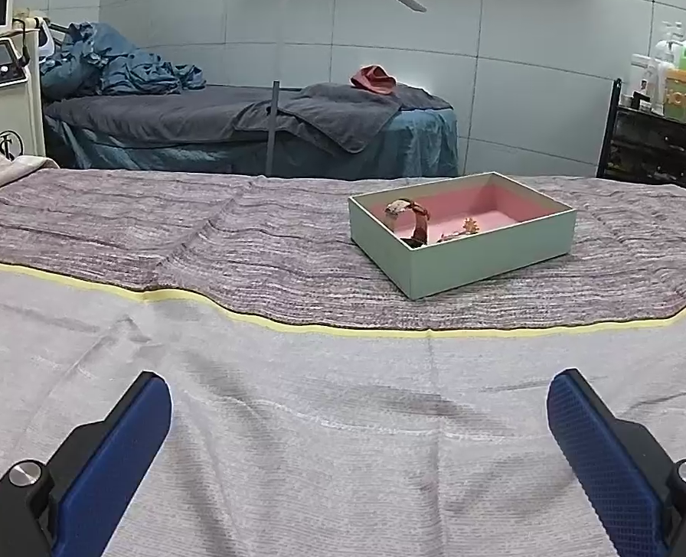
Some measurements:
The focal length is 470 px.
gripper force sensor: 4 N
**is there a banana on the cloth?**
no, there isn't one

**Of the spot at pixel <385, 87> and the brown strap at <417, 219>, which sits deeper in the scene?**
I think the spot at pixel <385, 87>.

**Checking: how far is the pale green box at <495, 259> from my camera right now in mm?**
I'd say 426 millimetres.

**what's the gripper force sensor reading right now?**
the gripper force sensor reads 4 N.

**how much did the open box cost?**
i can't tell the price of the box from a photo.

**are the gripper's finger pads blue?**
yes, the pads on both fingers are dark blue.

**The spot at pixel <406, 9> is how far from the camera in mm?**
Roughly 1520 millimetres.

